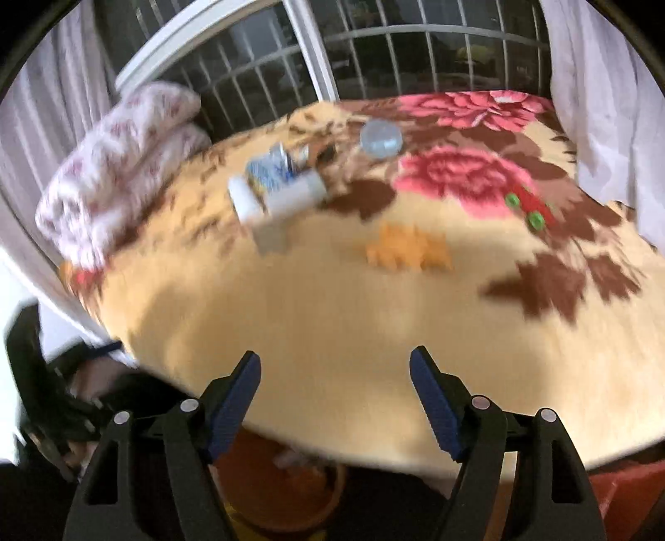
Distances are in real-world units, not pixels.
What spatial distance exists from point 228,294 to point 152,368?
149 millimetres

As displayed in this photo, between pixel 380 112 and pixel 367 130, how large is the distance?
0.779ft

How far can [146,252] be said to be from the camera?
38.4cm

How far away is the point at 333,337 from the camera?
0.189 metres

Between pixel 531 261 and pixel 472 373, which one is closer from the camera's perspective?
pixel 472 373

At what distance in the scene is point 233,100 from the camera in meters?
0.707

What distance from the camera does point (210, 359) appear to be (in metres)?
0.204

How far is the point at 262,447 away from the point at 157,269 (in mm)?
444

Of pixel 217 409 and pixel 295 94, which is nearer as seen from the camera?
pixel 217 409

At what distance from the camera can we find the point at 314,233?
303 millimetres

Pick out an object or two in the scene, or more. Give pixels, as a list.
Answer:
- window bars [257, 83]

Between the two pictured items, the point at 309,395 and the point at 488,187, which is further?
the point at 488,187

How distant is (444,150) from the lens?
33.8 centimetres

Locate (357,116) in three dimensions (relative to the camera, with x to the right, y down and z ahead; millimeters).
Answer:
(53, -399, 497)

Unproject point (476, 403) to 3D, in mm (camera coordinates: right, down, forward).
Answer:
(47, 38, 69)

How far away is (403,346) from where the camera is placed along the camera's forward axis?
6.68 inches

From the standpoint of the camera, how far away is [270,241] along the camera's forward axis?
0.924 feet

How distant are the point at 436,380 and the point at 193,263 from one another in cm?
33.2
